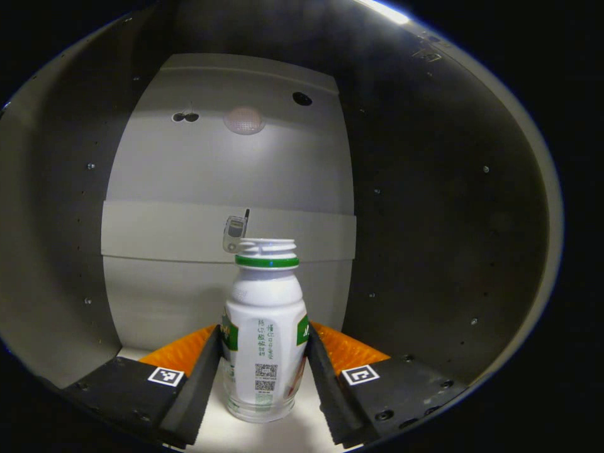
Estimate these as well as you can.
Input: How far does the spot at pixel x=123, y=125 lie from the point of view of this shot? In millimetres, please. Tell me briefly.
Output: 158mm or so.
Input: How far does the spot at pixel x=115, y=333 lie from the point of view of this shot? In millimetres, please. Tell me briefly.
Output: 143mm or so.
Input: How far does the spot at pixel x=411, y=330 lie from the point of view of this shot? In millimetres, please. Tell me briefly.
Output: 185mm or so.
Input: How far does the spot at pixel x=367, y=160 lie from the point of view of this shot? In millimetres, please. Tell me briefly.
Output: 278mm or so.
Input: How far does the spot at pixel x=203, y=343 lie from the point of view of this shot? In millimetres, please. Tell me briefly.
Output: 91mm or so.
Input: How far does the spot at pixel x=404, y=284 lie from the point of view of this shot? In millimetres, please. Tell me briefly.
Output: 212mm or so.
